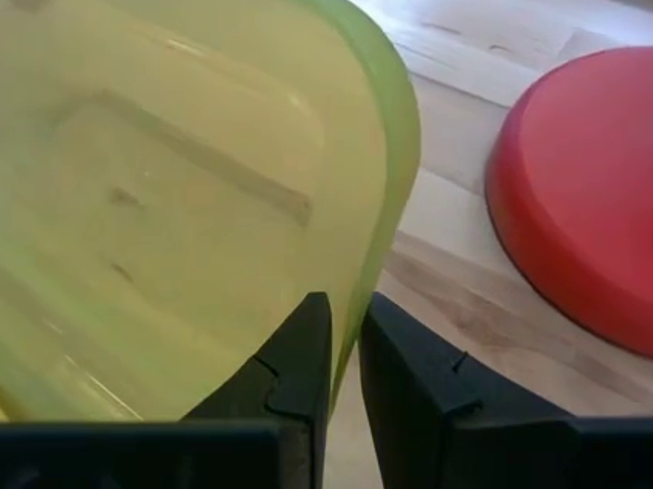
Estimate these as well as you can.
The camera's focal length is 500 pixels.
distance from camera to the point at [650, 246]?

18.5 centimetres.

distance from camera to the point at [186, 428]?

3.4 centimetres.

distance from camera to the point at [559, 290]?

19.7 centimetres.

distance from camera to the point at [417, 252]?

22.0 centimetres.

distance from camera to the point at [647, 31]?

27.9 centimetres.

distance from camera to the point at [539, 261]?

19.9 centimetres.

